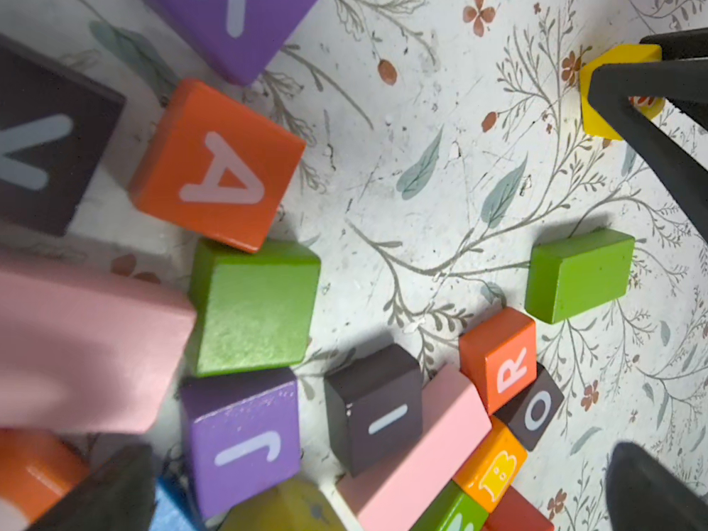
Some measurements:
| farther of the surface at (100, 97) and the surface at (651, 402) | the surface at (651, 402) |
| cube visible | yes |
